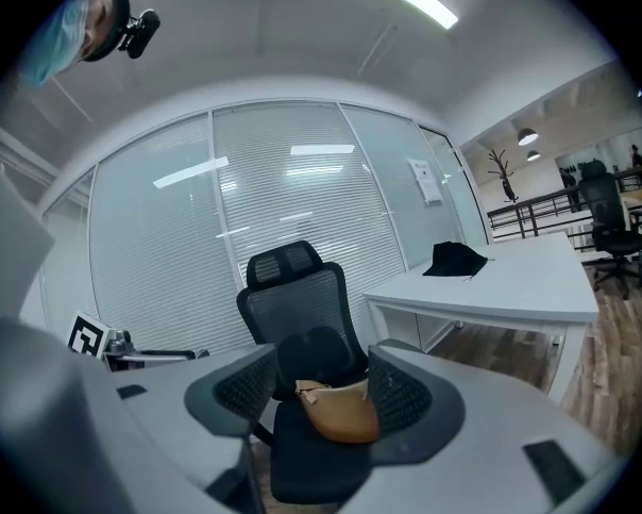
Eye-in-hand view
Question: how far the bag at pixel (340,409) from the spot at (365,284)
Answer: Straight line: 76.4 centimeters.

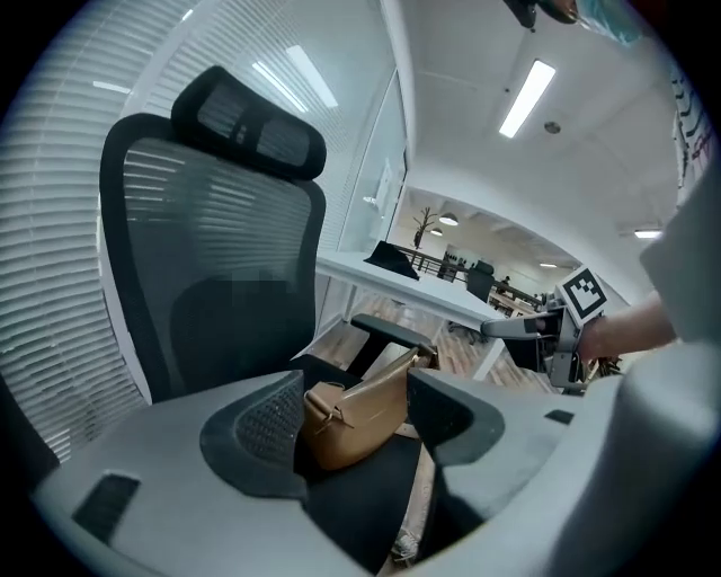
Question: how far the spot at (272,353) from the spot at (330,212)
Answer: Straight line: 79.1 centimeters.

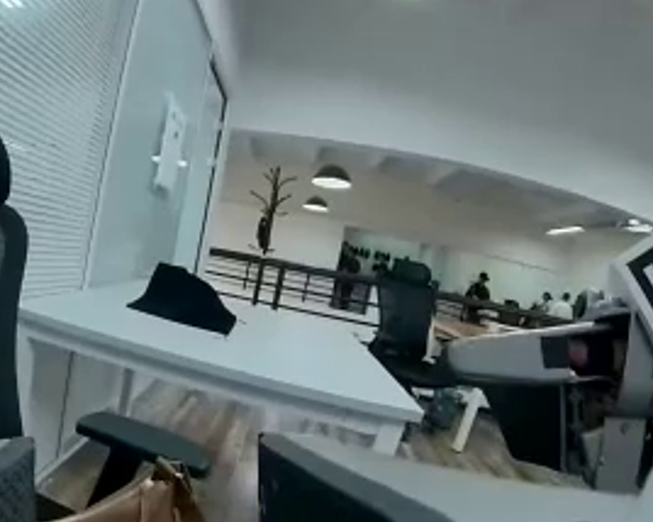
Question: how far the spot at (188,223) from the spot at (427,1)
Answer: Straight line: 324.7 centimeters.

